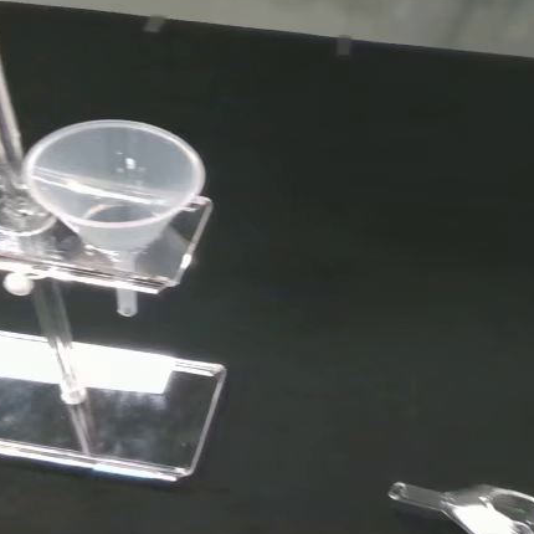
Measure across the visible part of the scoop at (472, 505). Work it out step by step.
True size ≈ 3.0 cm
Opposite edges: (466, 531), (478, 486)
Size in pixels = sqrt((478 - 466)^2 + (531 - 486)^2) = 47 px
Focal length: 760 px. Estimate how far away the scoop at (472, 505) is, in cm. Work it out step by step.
Distance from the camera = focal length * true size / size in pixels = 760 * 3.0 / 47 = 48.5 cm
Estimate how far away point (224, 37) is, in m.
0.97
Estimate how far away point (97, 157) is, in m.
0.43
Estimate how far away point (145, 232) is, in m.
0.39
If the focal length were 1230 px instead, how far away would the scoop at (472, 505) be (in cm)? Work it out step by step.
Distance from the camera = focal length * true size / size in pixels = 1230 * 3.0 / 47 = 78.5 cm
